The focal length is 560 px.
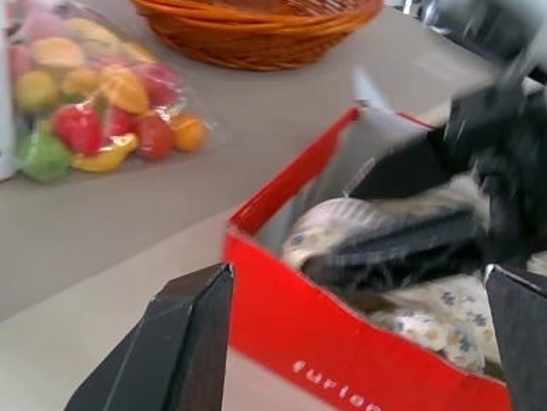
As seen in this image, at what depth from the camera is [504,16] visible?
17.6cm

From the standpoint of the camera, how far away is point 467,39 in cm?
18.8

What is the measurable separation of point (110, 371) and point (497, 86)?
7.53 inches

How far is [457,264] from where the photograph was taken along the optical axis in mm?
217

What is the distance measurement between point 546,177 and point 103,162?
0.898 ft

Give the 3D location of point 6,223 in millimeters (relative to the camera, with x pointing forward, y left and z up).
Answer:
(333, 155, -11)

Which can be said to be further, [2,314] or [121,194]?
[121,194]

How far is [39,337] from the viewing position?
277 mm

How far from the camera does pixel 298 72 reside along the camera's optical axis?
55.5 cm

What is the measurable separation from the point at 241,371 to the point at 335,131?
0.469 feet

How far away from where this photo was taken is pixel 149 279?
1.029 ft

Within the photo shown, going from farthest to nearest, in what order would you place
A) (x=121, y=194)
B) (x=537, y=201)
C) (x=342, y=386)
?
(x=121, y=194) > (x=342, y=386) > (x=537, y=201)

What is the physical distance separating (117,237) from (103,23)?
19.8cm

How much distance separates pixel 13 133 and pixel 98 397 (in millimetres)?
313

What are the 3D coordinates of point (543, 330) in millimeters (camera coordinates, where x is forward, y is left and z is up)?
(77, -40, -18)

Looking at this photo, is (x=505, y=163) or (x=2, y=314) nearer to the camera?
(x=505, y=163)

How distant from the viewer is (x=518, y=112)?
0.198m

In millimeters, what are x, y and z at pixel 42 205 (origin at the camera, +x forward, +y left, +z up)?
(348, 139, -1)

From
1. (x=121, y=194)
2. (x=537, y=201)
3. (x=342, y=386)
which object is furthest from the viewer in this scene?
(x=121, y=194)

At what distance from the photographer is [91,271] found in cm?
31.4

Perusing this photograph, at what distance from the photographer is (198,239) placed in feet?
1.128
